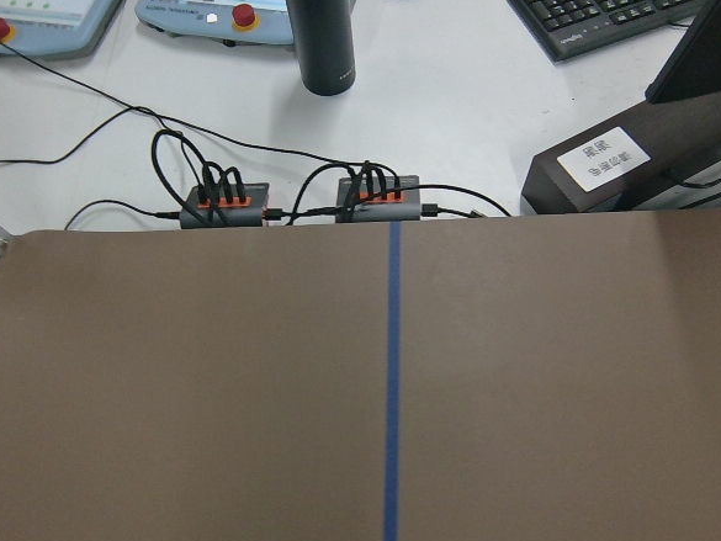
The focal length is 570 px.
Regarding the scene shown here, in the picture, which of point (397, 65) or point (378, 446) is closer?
point (378, 446)

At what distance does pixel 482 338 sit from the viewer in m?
0.47

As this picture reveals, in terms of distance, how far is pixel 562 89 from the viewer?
66.7 cm

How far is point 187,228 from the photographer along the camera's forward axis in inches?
19.92

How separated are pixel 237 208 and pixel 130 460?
223mm

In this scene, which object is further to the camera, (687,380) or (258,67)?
(258,67)

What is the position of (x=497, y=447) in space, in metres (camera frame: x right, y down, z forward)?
(0.107, 0.139, 0.444)

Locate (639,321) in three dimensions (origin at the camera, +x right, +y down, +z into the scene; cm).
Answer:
(23.7, 4.3, 48.3)

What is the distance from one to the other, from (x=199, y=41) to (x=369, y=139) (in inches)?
9.55

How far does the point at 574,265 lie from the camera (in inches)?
19.56

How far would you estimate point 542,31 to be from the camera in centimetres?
67.4

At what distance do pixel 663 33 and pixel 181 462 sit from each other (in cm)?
72.3

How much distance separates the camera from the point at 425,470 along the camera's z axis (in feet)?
1.43

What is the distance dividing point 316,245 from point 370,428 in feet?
0.52

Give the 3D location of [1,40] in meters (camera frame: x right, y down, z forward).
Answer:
(-0.420, -0.270, 0.663)

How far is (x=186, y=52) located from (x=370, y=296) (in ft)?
1.31

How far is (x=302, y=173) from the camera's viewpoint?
60.1 centimetres

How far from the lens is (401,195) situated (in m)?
0.51

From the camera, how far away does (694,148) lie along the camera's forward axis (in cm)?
53.4

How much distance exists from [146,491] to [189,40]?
51.2cm

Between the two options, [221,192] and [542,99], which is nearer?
[221,192]

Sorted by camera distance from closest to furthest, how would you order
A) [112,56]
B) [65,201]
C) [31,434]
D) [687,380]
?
[31,434]
[687,380]
[65,201]
[112,56]

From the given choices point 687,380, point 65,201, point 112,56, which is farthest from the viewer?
point 112,56
